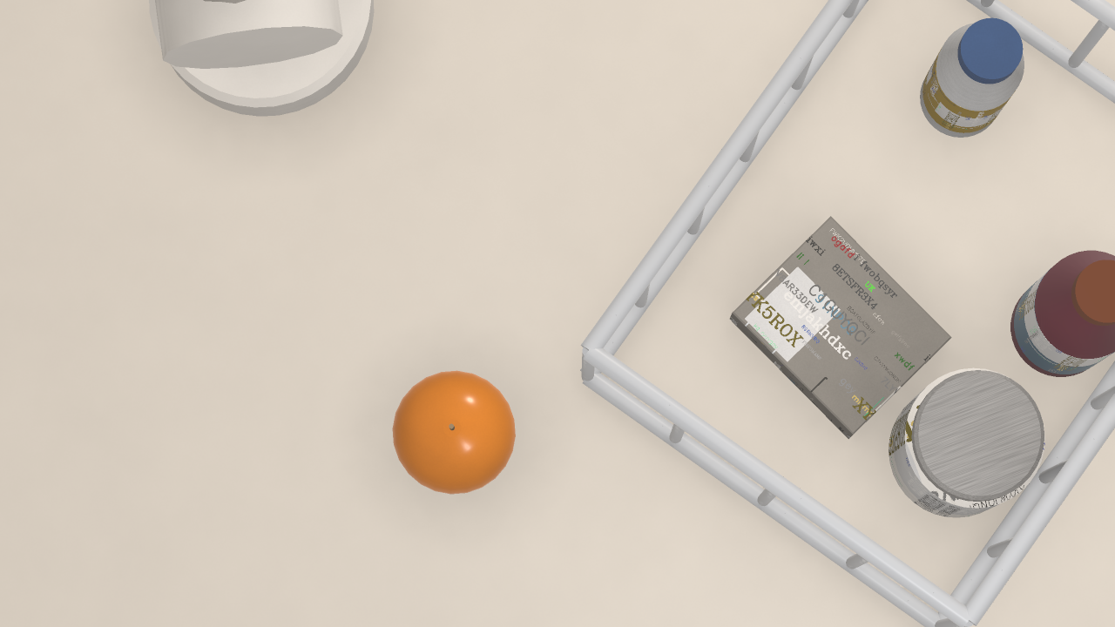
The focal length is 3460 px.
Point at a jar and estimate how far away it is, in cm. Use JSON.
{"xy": [967, 443], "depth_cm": 166.4}
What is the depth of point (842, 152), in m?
1.794
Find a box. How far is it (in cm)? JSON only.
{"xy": [840, 327], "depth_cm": 175.2}
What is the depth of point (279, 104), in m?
1.766
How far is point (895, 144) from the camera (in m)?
1.794
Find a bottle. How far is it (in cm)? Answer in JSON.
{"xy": [1068, 315], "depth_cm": 165.2}
